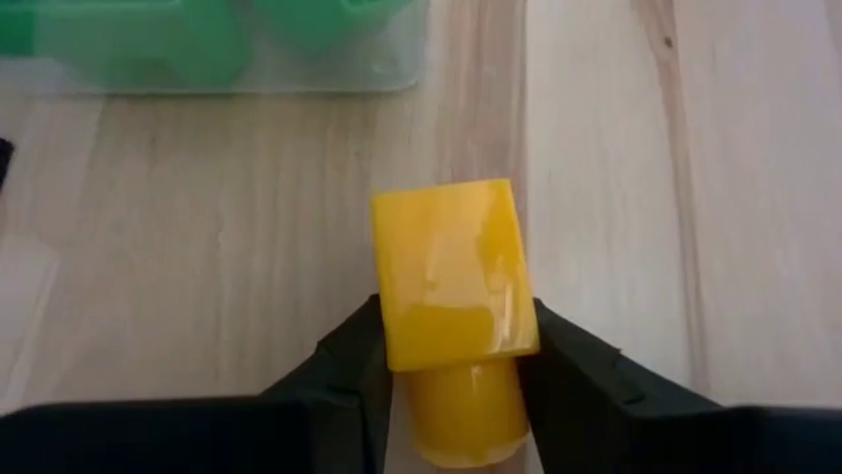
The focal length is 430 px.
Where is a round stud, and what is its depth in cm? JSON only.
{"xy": [459, 415], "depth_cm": 8.2}
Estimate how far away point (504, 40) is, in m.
0.142
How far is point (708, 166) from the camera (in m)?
0.126
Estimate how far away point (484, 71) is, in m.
0.139
